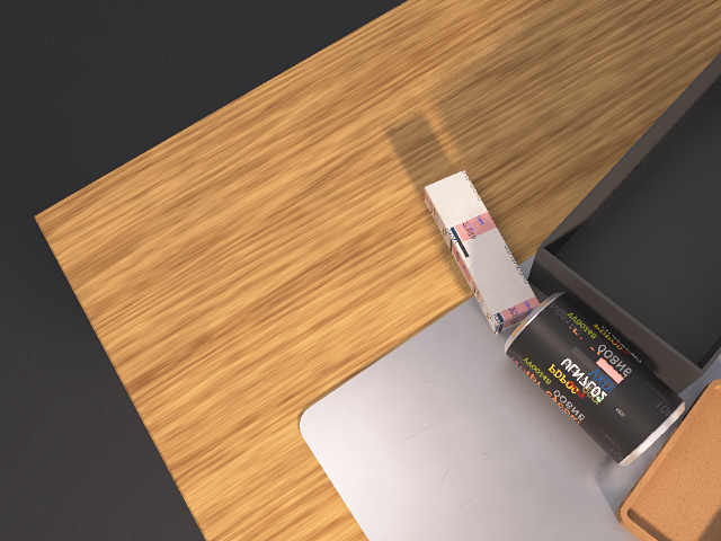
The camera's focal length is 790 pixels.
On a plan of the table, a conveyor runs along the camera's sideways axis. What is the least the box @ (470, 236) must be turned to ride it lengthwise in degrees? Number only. 66
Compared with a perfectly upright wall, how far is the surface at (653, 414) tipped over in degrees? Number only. 89
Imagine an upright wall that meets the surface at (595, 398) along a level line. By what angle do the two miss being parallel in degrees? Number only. 55
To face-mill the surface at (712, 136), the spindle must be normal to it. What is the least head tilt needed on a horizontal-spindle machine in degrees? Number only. 90
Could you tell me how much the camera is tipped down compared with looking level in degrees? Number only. 68
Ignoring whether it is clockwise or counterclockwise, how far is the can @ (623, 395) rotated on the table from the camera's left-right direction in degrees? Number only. 49
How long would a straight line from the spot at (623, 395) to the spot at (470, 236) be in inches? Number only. 7
